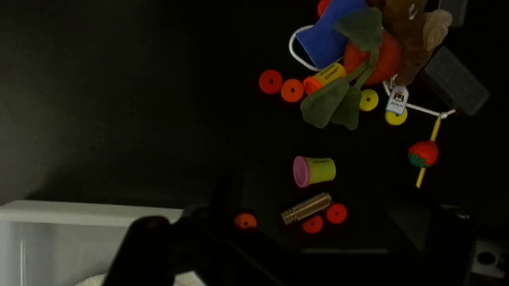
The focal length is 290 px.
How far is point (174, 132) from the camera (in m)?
0.440
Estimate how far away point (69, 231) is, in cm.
44.6
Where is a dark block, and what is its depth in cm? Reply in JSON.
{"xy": [455, 81], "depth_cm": 47.5}
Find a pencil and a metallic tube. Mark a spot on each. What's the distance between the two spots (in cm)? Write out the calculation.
Pencil: pixel (435, 130), depth ~ 49.9 cm
Metallic tube: pixel (305, 208), depth ~ 48.7 cm
Gap across the image ~ 25.9 cm
Depth gap = 49.9 - 48.7 = 1.2 cm
Distance = sqrt(gap across the image**2 + depth gap**2) = sqrt(25.9**2 + 1.2**2) = 25.9 cm
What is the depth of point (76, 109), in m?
0.414
